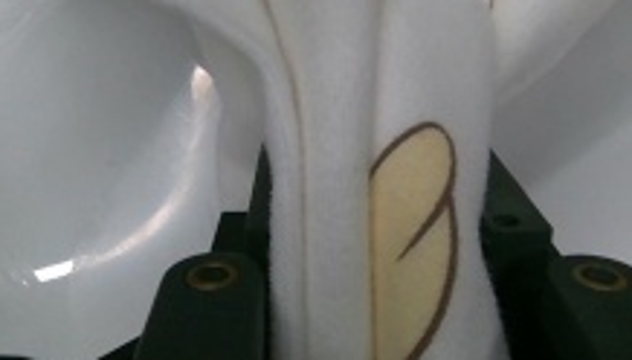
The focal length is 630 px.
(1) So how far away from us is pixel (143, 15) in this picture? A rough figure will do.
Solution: It's about 0.14 meters away.
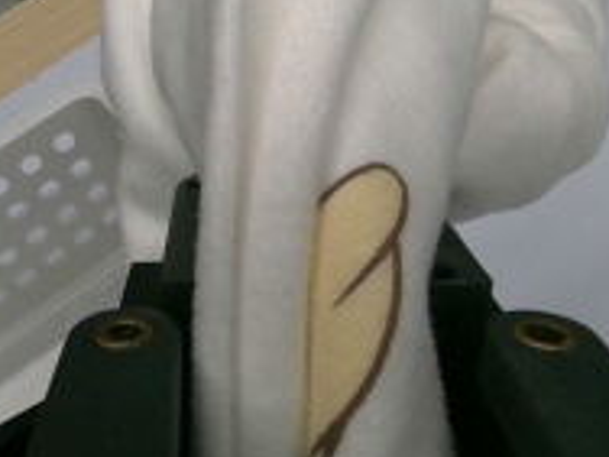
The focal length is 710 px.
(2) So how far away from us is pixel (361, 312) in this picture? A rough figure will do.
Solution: It's about 0.07 meters away.
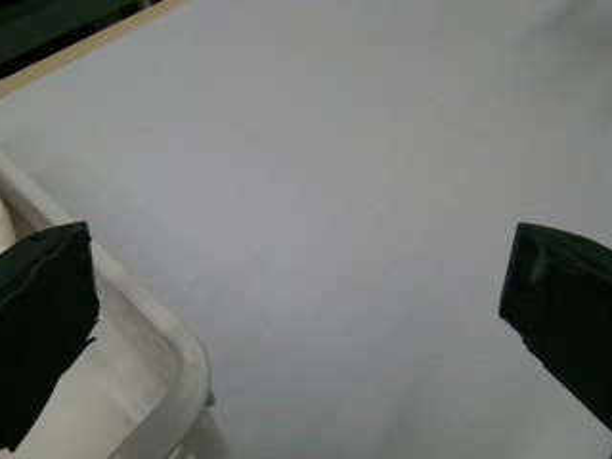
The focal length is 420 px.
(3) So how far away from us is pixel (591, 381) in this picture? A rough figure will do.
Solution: It's about 0.07 meters away.
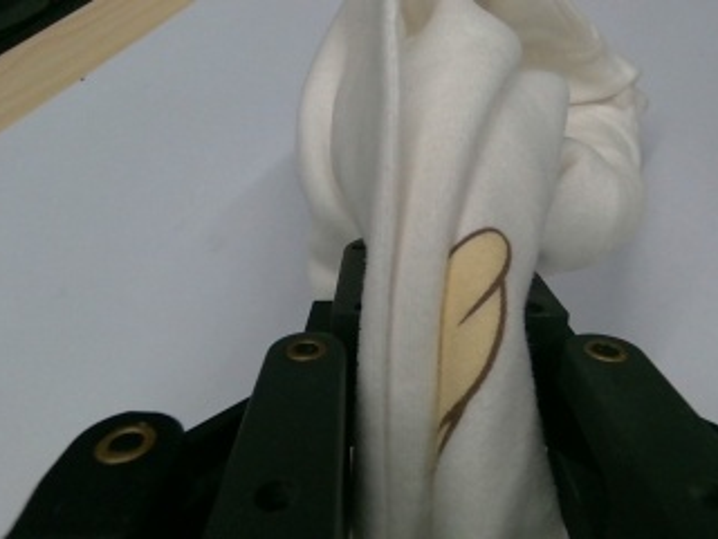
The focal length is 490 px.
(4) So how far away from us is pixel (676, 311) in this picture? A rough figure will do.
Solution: It's about 0.17 meters away.
